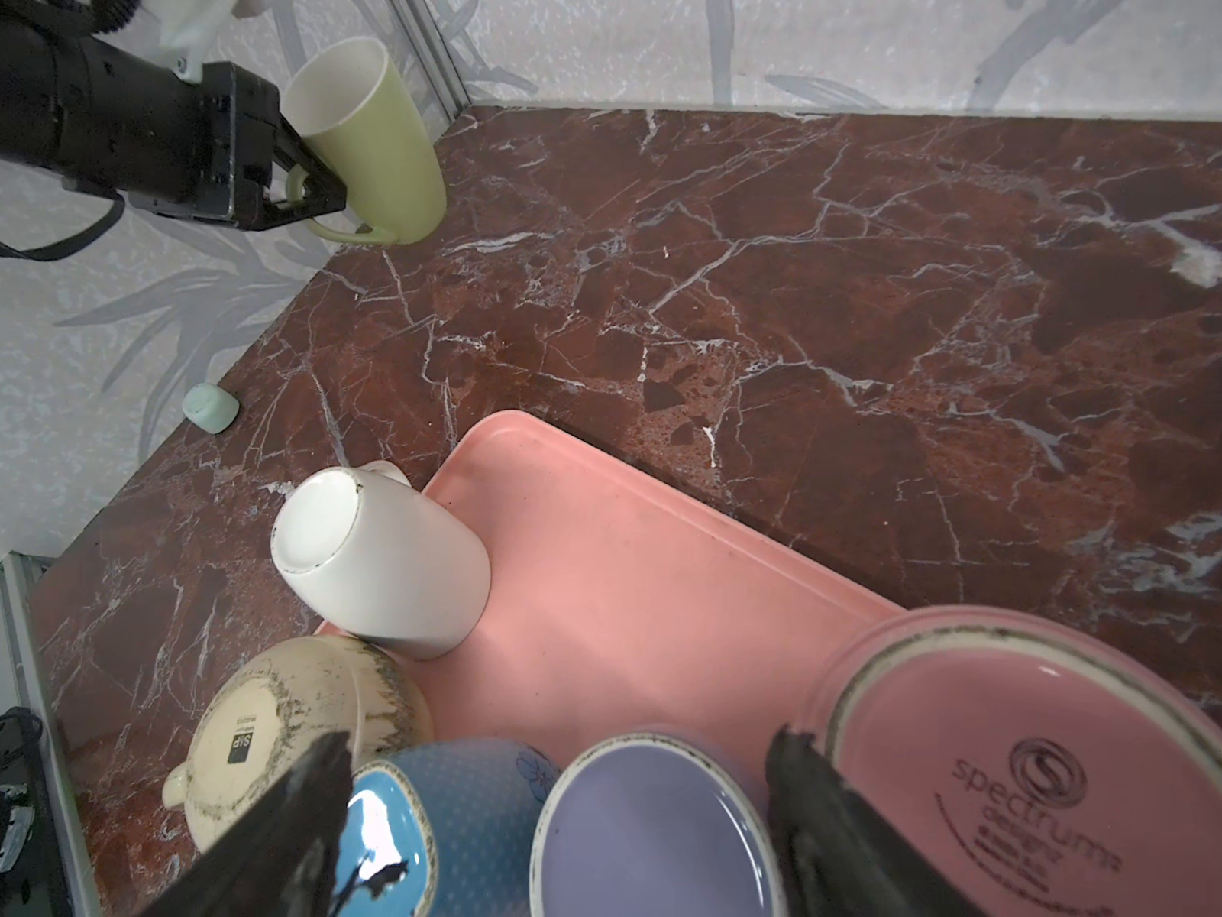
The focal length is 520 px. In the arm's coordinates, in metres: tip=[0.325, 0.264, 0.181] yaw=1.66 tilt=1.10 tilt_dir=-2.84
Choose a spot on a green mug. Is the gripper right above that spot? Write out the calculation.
Green mug: pixel (370, 154)
Where the gripper would land: (654, 789)
Gap right in the picture ≈ -0.141 m
Gap up in the picture ≈ 0.330 m
Picture right, in the arm's axes = (cos(yaw), sin(yaw)) = (cos(1.66), sin(1.66)) = (-0.089, 0.996)
Picture up, in the arm's axes = (-sin(yaw), cos(yaw)) = (-0.996, -0.089)
Move = gap right * picture right + gap up * picture up = -0.141 * (-0.089, 0.996) + 0.330 * (-0.996, -0.089) = (-0.316, -0.170) m
Goal = tip + move = (0.325, 0.264) + (-0.316, -0.170) = (0.009, 0.094) m
Distance to move = sqrt((-0.316)^2 + (-0.170)^2) = 0.359 m
Lined up (within 0.02 m)? 0.359 >= 0.02, so no
